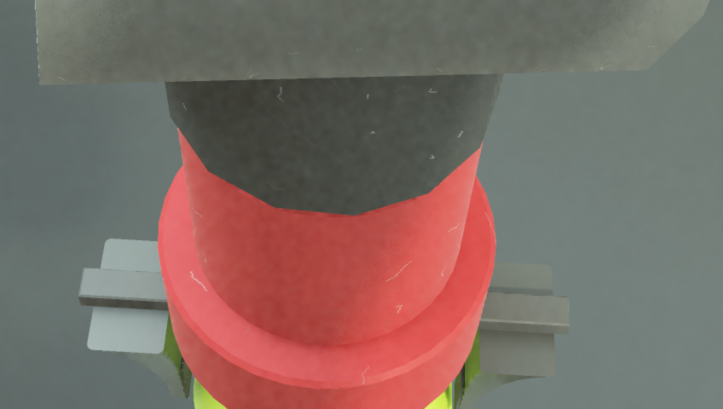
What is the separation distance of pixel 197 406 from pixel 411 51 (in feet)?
0.76

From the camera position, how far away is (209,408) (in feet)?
1.25

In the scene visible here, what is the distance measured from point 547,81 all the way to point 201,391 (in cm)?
31.3

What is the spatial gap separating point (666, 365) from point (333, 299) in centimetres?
44.3

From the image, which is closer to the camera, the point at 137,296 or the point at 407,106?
the point at 407,106

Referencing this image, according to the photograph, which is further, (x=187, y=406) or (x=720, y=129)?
(x=187, y=406)

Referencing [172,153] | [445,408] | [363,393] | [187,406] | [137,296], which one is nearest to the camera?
[363,393]

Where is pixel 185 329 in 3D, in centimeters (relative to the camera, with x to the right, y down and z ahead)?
(-4.2, 3.0, 30.1)

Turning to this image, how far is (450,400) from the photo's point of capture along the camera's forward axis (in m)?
0.40

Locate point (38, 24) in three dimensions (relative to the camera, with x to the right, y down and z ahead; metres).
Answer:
(-0.041, -0.023, 0.163)

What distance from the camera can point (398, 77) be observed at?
20.5 centimetres

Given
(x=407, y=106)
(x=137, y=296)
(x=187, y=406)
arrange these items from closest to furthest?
(x=407, y=106)
(x=137, y=296)
(x=187, y=406)

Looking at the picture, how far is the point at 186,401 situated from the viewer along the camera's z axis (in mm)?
905

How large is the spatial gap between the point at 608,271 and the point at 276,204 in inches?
18.00

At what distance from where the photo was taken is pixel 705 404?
67.3cm

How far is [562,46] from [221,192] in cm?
8.5

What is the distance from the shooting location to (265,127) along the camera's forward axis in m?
0.22

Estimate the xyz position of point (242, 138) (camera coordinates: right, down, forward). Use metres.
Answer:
(-0.021, -0.012, 0.225)

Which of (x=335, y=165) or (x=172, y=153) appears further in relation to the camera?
(x=172, y=153)

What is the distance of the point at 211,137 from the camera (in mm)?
231

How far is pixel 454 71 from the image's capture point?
0.20 meters

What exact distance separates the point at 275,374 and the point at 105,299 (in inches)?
2.75

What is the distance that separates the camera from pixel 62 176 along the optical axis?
0.87m
